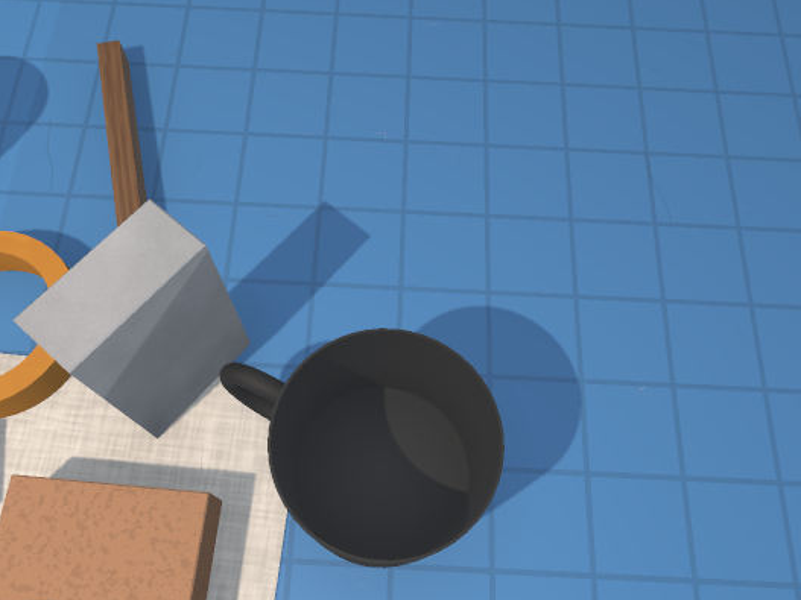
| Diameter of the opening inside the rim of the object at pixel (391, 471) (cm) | 9.3 |
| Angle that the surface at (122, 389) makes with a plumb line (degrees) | 0 |
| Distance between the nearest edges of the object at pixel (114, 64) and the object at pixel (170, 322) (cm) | 4.9 |
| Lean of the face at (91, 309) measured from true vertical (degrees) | 90 |
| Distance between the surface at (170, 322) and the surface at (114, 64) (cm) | 22.8 |
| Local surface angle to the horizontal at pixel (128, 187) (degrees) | 1 |
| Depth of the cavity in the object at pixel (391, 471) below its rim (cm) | 8.5 |
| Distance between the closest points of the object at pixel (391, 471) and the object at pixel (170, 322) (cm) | 1.9 |
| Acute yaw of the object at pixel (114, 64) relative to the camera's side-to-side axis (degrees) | 76 |
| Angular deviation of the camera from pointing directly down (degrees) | 23 |
